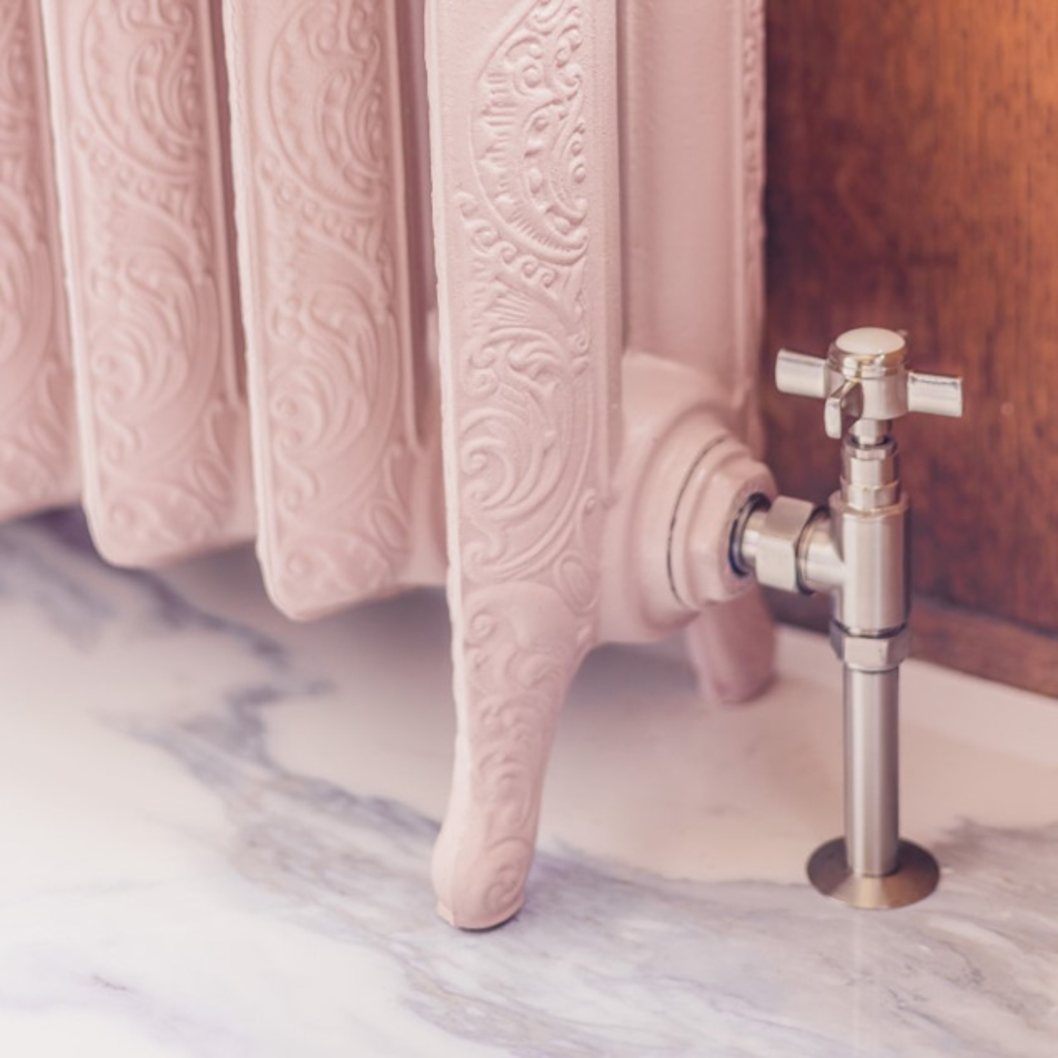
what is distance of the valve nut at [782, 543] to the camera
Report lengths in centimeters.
About 103.0 centimeters.

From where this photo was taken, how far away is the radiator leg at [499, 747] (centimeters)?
Roughly 102.0 centimeters from the viewpoint.

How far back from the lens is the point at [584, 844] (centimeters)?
It's 108.6 centimeters away.

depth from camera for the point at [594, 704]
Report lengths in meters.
That's 1.185 meters.

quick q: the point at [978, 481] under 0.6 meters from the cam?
nope

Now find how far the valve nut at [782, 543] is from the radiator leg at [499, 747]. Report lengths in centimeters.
It's about 11.8 centimeters.

